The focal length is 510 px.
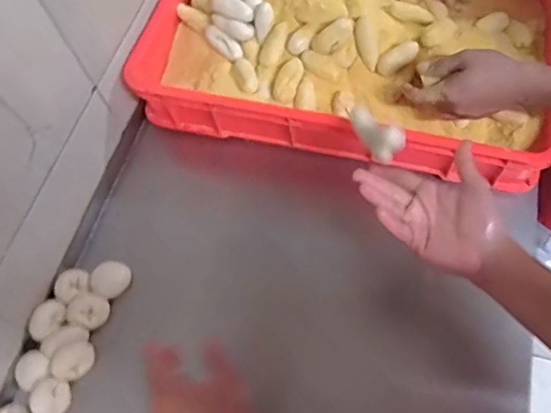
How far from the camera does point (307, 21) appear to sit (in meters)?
0.729

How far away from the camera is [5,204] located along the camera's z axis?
1.919 ft

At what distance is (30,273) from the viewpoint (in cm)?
65.4

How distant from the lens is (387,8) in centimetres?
76.6

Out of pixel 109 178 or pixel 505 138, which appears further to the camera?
pixel 109 178

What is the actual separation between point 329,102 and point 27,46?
37.6cm

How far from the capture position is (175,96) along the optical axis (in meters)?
0.719

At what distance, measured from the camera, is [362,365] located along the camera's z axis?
2.080 feet

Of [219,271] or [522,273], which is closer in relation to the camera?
[522,273]

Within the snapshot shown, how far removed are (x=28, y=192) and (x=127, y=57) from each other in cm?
24.0

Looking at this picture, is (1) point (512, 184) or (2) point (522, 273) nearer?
(2) point (522, 273)

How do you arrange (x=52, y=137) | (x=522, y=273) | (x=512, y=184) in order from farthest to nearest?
(x=512, y=184) → (x=52, y=137) → (x=522, y=273)

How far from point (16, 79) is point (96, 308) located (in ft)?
0.961

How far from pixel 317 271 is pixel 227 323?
13.2 centimetres

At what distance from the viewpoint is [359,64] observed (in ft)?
2.376

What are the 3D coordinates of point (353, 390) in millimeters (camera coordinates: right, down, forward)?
(98, 225, 629)

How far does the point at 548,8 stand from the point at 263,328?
64.7cm

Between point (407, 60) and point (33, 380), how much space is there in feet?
2.082

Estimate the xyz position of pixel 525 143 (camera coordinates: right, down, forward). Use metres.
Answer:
(0.340, -0.085, 0.656)

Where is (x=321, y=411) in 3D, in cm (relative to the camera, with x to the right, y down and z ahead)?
(5.8, 24.8, 62.9)

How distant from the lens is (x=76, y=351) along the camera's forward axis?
66.6 centimetres

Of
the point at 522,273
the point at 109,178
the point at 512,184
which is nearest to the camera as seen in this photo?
the point at 522,273

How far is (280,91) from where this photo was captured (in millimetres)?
704
